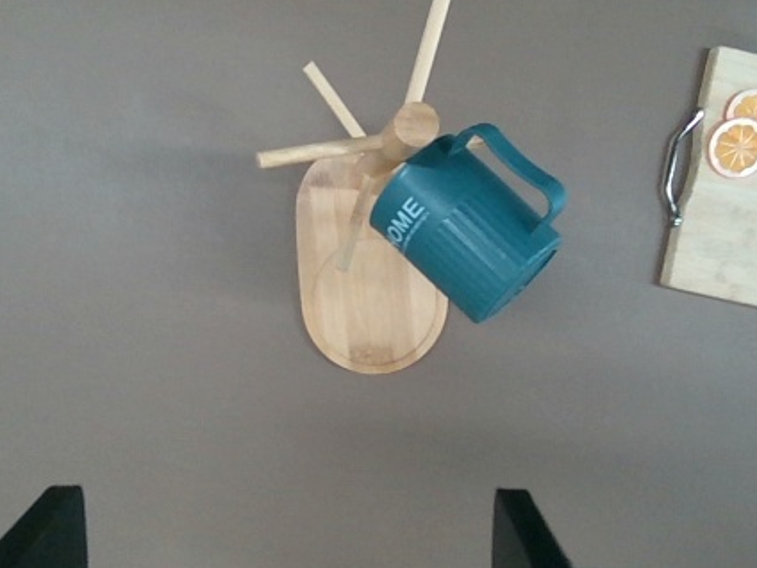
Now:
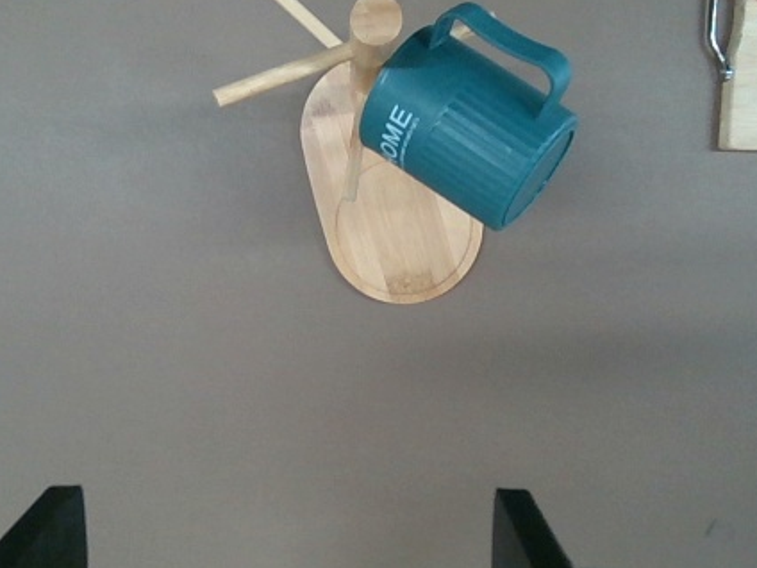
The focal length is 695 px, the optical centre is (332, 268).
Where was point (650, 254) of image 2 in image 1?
[588, 367]
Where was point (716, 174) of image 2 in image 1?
[655, 306]
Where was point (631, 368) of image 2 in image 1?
[555, 469]
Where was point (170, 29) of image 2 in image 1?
[194, 78]
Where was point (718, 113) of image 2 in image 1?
[664, 253]
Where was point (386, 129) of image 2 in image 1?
[397, 216]
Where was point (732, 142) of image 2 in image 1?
[672, 281]
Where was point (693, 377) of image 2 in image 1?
[608, 486]
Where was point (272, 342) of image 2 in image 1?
[230, 387]
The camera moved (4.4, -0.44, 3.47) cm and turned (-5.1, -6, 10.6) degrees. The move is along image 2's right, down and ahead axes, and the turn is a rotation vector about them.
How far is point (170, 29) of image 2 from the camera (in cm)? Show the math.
Same point in image 1: (194, 78)
Lens distortion: small
Corrected for the turn = (194, 78) rotated by (5.1, 6, -10.6) degrees = (227, 37)
Disparity in x = 227 - 170 = 57 px
Pixels from centre = 227 - 332 = -105 px
Depth = (focal length * move right - pixels from centre * move ahead) / disparity = (695 * 4.4 - (-105) * 3.47) / 57 = (3058 - (-364.35)) / 57 = 3422.35 / 57 = 60.0 cm
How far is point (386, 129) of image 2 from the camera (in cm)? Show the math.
Same point in image 1: (397, 216)
Lens distortion: small
Corrected for the turn = (397, 216) rotated by (5.1, 6, -10.6) degrees = (455, 134)
Disparity in x = 455 - 386 = 69 px
Pixels from centre = 455 - 332 = 123 px
Depth = (focal length * move right - pixels from centre * move ahead) / disparity = (695 * 4.4 - 123 * 3.47) / 69 = (3058 - 426.81) / 69 = 2631.19 / 69 = 38.1 cm
